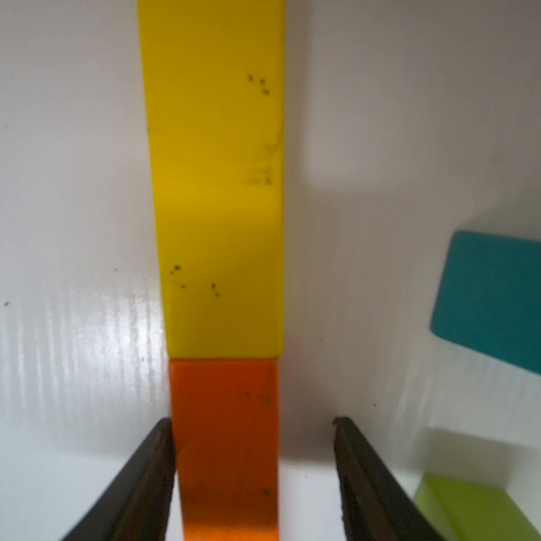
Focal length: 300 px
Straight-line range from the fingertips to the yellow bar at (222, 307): 4.6 cm.
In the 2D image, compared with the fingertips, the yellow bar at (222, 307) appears higher.
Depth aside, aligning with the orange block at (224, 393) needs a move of 0.8 cm to the left and 2.3 cm up.
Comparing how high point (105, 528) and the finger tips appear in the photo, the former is lower.
